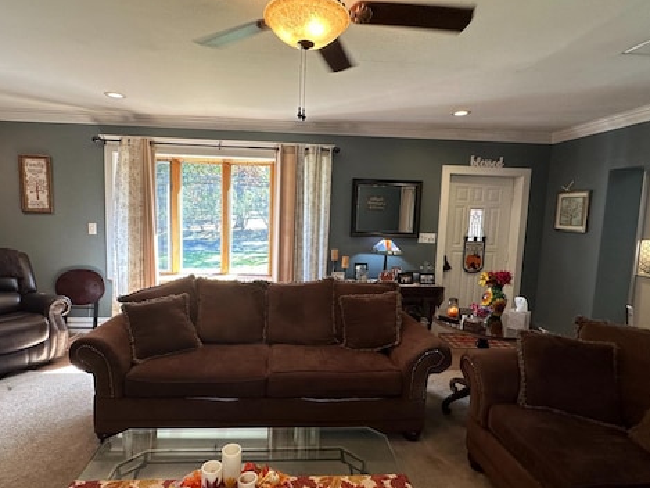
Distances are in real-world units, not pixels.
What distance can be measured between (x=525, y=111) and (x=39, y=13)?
12.8ft

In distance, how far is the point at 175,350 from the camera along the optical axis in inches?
97.1

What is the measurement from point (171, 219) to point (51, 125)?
1630mm

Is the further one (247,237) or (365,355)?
(247,237)

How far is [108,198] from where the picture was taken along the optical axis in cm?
422

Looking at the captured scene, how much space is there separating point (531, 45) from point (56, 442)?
370 cm

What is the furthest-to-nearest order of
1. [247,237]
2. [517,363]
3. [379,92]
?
[247,237]
[379,92]
[517,363]

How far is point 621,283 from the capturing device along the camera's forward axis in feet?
13.4

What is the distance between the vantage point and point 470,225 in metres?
4.96

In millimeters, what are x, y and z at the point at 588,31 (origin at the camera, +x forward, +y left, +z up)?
(2101, -1387, 1126)

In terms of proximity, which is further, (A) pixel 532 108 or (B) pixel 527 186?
(B) pixel 527 186

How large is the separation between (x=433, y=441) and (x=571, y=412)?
2.81ft

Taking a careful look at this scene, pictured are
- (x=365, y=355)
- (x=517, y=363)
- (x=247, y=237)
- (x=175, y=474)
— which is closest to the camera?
(x=175, y=474)

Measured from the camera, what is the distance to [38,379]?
9.84 feet

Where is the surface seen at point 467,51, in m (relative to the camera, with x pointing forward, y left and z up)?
(2.39, -0.87, 1.18)

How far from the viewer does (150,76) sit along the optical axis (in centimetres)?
290

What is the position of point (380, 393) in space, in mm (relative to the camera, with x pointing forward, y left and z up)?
(2374, -339, -936)

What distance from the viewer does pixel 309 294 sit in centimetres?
292

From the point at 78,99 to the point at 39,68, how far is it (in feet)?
2.81

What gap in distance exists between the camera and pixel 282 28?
57.1 inches

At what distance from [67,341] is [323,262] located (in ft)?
9.31

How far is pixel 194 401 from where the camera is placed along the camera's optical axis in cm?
224

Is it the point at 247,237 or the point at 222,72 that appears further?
the point at 247,237
